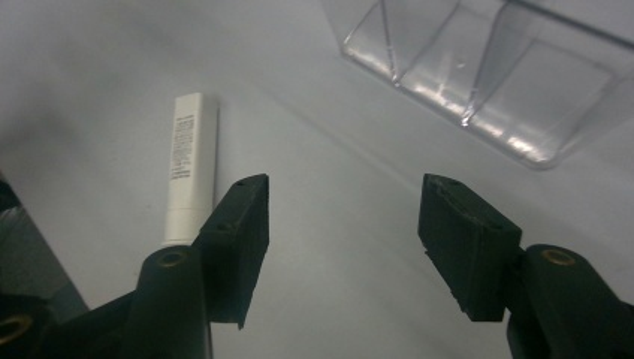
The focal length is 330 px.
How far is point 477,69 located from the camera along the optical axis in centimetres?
16.9

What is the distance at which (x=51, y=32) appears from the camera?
1.005 ft

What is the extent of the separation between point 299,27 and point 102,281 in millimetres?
210

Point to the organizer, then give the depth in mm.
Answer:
(479, 74), 168 mm

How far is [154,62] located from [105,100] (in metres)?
0.051

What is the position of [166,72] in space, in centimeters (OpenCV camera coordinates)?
(-11.2, -8.0, 24.3)

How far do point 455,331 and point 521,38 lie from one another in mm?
148

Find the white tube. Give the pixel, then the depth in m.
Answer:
(187, 169), 0.191 m

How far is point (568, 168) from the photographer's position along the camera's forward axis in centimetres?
14.4

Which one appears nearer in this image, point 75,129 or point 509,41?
point 509,41

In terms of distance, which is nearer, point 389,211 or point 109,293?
point 389,211

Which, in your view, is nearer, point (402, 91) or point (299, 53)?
point (402, 91)

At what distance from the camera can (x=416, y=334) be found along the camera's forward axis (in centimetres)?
14.5

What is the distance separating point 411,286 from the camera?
151 millimetres

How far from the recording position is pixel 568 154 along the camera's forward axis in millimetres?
145

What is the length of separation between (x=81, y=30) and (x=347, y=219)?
303 mm

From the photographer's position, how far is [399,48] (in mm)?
186

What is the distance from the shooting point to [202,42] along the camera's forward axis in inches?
9.43

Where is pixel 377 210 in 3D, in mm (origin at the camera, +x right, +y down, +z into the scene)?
(31, 16, 166)
